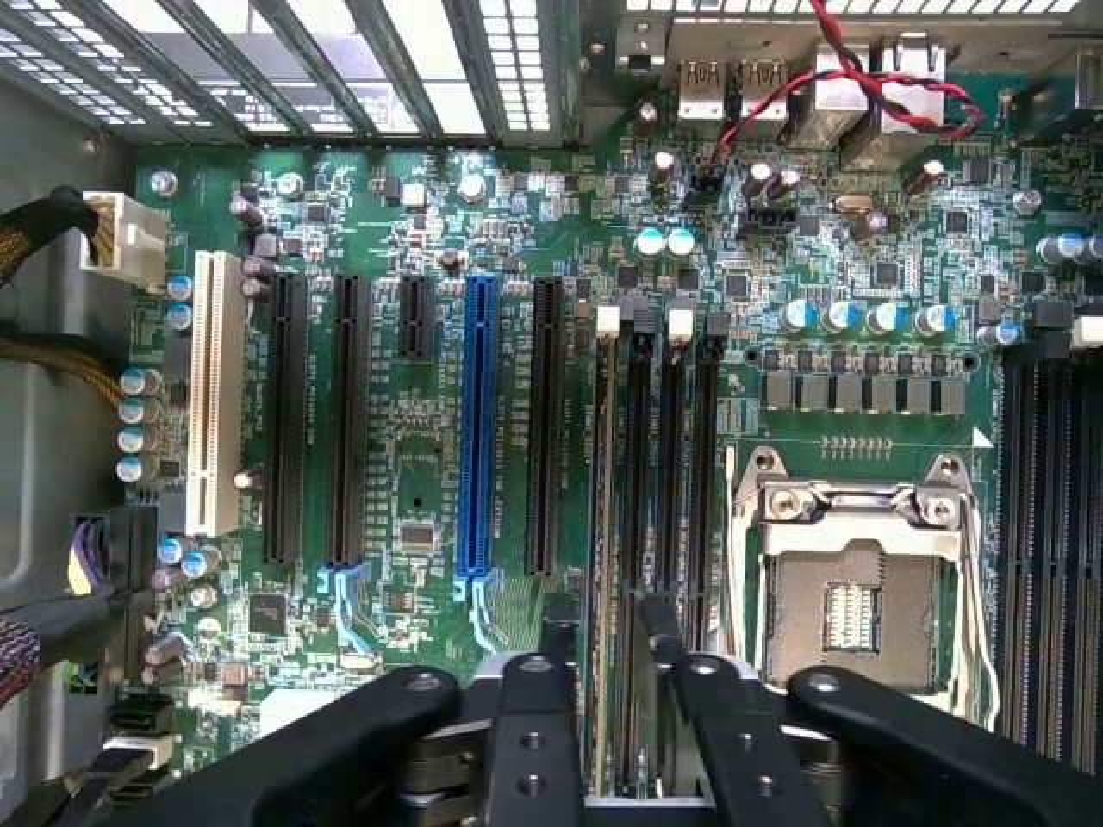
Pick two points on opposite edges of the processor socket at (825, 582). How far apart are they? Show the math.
Physical span ~ 7.5 cm
Opposite edges: (729, 579), (977, 588)
Span in pixels = sqrt((977 - 729)**2 + (588 - 579)**2) = 248 px
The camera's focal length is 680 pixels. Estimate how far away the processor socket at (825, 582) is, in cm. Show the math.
Depth = focal length * physical span / span in pixels = 680 * 7.5 / 248 = 20.6 cm
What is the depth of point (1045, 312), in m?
0.200
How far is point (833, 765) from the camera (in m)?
0.098
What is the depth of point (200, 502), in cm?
20.1
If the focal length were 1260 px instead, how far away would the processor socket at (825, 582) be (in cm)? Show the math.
Depth = focal length * physical span / span in pixels = 1260 * 7.5 / 248 = 38.1 cm
